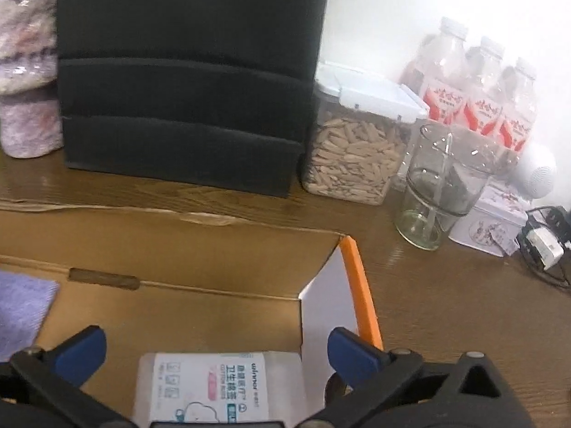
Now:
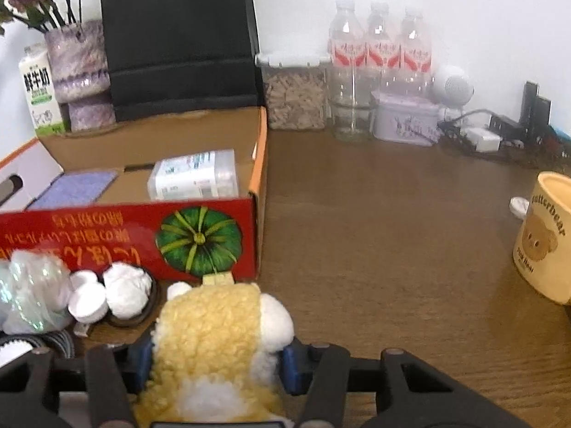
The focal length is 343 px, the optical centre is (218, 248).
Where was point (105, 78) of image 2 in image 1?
[52, 63]
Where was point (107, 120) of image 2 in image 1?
[50, 128]
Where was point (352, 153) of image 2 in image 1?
[428, 280]
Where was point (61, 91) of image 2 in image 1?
out of view
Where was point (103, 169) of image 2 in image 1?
[35, 266]
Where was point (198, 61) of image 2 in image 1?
[215, 65]
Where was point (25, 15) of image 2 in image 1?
out of view
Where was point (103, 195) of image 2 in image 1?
hidden
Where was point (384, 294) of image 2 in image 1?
out of view
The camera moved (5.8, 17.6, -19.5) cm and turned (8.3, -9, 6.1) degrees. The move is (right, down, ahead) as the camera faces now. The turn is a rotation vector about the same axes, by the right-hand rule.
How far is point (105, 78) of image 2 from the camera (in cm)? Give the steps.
Match in image 1: (52, 63)
Lens distortion: too large to triangulate
Estimated depth ~ 55.5 cm
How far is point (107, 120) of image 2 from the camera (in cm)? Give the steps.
Match in image 1: (50, 128)
Lens distortion: too large to triangulate
Estimated depth ~ 61.1 cm
